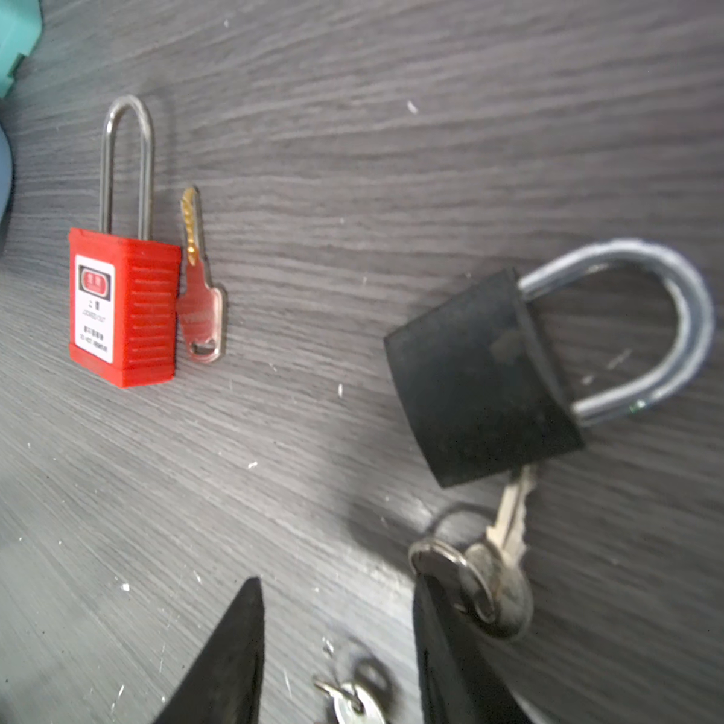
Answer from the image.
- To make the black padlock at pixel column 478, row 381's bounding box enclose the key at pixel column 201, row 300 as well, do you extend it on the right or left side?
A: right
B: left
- B
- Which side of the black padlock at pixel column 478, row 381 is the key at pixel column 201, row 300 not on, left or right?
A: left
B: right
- B
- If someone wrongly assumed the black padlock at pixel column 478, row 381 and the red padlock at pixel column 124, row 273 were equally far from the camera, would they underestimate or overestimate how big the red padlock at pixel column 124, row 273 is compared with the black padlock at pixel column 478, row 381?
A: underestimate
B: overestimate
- A
